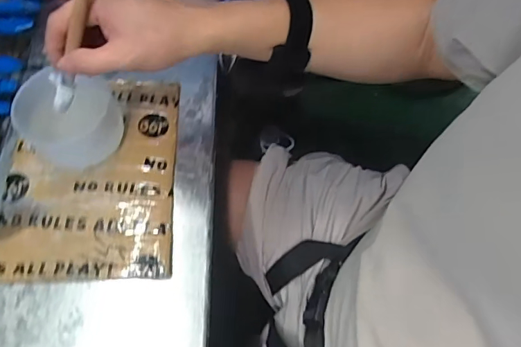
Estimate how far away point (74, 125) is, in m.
0.429
